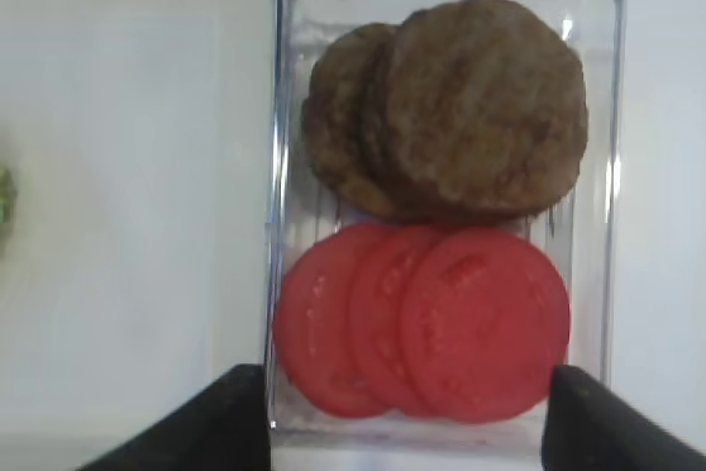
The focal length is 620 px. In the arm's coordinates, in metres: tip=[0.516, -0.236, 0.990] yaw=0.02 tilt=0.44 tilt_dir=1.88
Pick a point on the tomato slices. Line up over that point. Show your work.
Tomato slices: pixel (423, 322)
Spot straight below the gripper: (448, 360)
Error right in the picture ~ -0.010 m
Error up in the picture ~ 0.016 m
Picture right, in the arm's axes = (cos(yaw), sin(yaw)) = (cos(0.02), sin(0.02)) = (1.000, 0.020)
Picture up, in the arm's axes = (-sin(yaw), cos(yaw)) = (-0.020, 1.000)
Move = error right * picture right + error up * picture up = -0.010 * (1.000, 0.020) + 0.016 * (-0.020, 1.000) = (-0.010, 0.016) m
New position = tip + move = (0.516, -0.236) + (-0.010, 0.016) = (0.506, -0.220) m
Distance to move = sqrt((-0.010)**2 + 0.016**2) = 0.019 m
Already lined up (within 0.02 m)? 0.019 < 0.02, so yes
